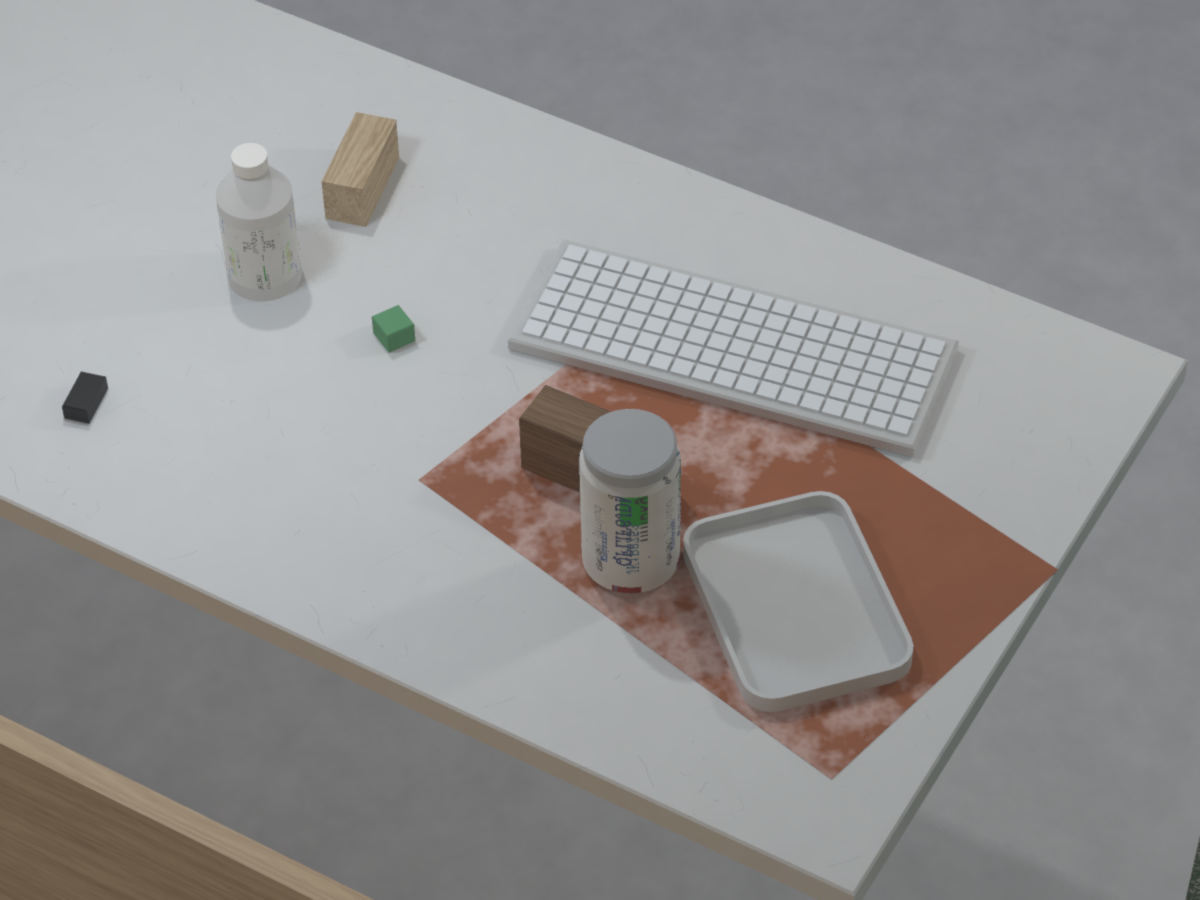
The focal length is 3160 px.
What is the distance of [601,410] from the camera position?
2551mm

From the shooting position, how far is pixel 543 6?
4172mm

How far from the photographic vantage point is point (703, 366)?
2.645 meters

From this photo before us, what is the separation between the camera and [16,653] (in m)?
3.466

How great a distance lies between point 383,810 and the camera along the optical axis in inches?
130.73

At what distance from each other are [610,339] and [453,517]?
0.224 m

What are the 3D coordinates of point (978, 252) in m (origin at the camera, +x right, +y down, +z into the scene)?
(0.462, -0.241, 3.858)

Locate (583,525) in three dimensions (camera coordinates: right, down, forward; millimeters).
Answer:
(-13, 59, 2476)

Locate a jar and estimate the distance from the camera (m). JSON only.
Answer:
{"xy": [630, 501], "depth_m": 2.414}

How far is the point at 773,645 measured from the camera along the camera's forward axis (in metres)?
2.465

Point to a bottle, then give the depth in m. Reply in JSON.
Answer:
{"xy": [258, 227], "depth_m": 2.660}

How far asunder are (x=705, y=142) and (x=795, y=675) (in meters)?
1.648

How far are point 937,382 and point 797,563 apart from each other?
22.3cm

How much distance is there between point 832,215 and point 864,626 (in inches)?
58.75

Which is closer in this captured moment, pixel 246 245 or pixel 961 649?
pixel 961 649

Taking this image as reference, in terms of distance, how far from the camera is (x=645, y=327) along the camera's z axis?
8.778 ft

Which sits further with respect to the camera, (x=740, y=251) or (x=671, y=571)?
(x=740, y=251)

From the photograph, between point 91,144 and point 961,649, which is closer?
point 961,649

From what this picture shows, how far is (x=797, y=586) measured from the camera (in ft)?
8.214
